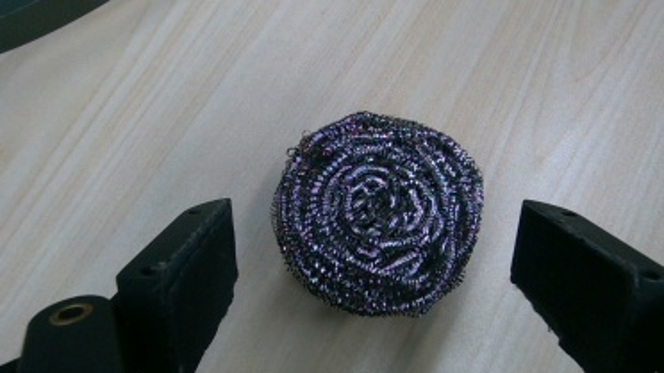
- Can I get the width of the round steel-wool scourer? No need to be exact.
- The true width of the round steel-wool scourer is 5 cm.
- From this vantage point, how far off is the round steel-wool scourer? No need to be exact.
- By my estimate, the round steel-wool scourer is 10 cm from the camera.
